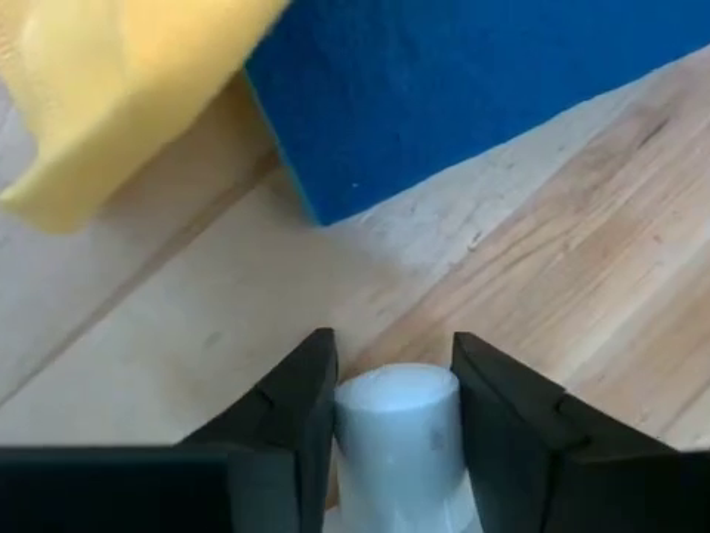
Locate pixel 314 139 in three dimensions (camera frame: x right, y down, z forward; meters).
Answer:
(-0.007, -0.022, 0.084)

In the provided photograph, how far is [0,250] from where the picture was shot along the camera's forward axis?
87 mm

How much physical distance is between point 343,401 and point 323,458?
1.1 centimetres

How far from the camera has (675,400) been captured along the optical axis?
12.0 cm

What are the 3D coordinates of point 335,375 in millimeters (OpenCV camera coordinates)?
(-4, 21, 92)

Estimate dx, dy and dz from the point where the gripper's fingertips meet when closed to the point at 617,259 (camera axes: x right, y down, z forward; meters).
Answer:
(0.052, -0.021, 0.003)

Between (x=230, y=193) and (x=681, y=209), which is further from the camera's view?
(x=681, y=209)

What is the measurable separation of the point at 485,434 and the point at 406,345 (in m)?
0.029

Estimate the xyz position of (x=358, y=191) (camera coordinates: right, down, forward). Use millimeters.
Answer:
(1, -14, 88)

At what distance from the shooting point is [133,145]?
0.200 feet

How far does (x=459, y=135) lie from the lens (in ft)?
0.286

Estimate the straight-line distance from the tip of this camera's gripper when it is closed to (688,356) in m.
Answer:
0.074

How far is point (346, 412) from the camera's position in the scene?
8.8cm

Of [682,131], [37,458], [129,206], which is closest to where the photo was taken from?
[37,458]

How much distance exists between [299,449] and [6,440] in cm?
6.8

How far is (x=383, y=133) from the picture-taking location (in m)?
0.085

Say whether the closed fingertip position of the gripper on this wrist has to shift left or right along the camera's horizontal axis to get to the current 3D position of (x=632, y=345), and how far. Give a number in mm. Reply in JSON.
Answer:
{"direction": "right", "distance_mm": 58}

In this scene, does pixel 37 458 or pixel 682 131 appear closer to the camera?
pixel 37 458

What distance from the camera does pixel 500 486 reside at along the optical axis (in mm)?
75

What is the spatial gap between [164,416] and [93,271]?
32mm

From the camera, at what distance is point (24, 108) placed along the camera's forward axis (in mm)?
76

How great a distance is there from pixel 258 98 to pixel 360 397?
57mm

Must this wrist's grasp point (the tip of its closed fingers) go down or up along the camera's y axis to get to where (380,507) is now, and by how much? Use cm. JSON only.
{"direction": "down", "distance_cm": 2.5}

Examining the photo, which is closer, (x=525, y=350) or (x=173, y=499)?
(x=173, y=499)

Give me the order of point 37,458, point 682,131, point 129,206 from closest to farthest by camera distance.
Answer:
point 37,458, point 129,206, point 682,131

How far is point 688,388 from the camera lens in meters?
0.121

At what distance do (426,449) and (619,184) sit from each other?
74 millimetres
